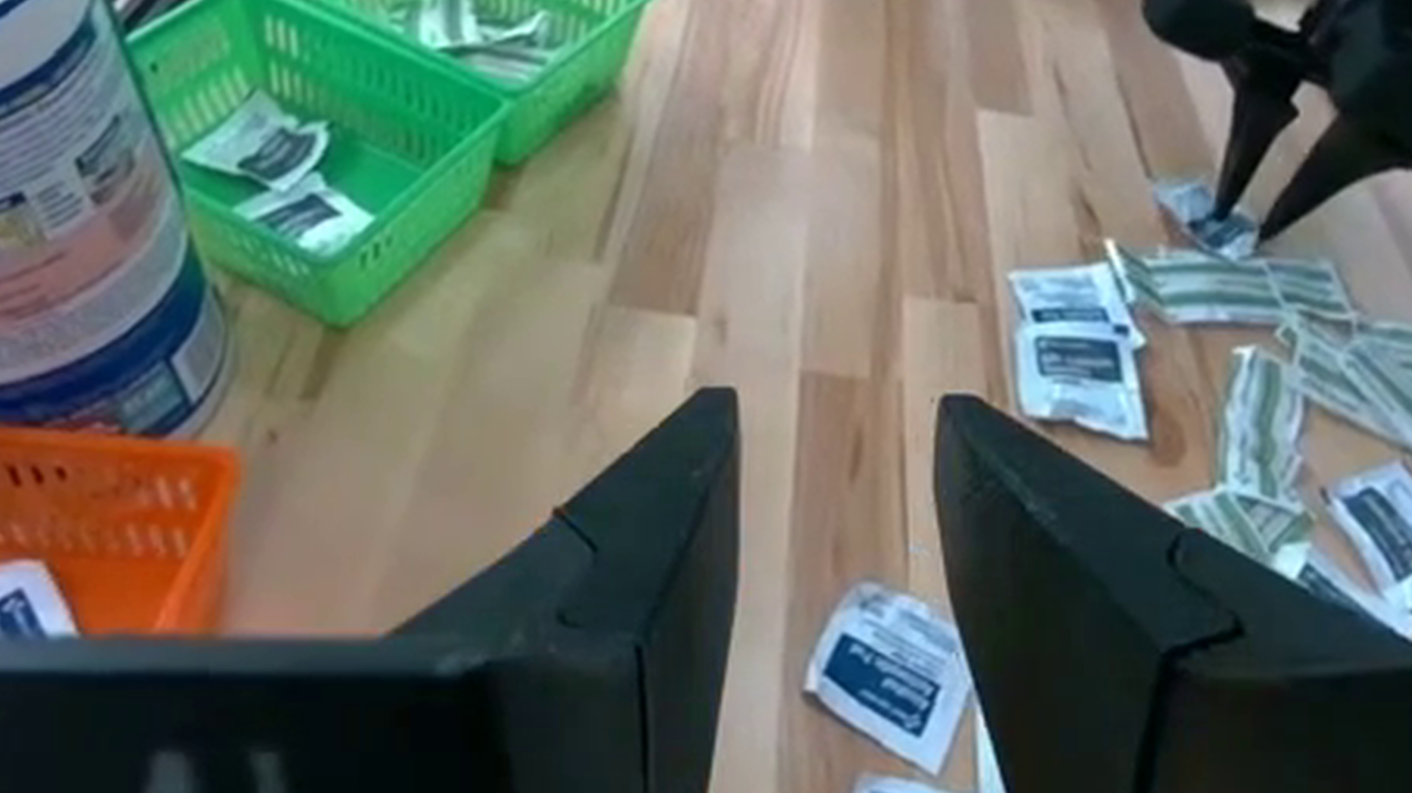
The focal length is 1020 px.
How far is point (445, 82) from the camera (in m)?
0.431
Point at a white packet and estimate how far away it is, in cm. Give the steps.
Location: (888, 682)
Opposite edges: (822, 631), (962, 708)
Size in pixels = √((962 - 822)² + (708 - 631)²) = 160 px
True size ≈ 5.2 cm
Distance from the camera = focal length × true size / size in pixels = 1020 × 5.2 / 160 = 33.1 cm
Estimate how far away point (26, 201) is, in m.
0.257
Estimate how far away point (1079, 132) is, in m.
0.557
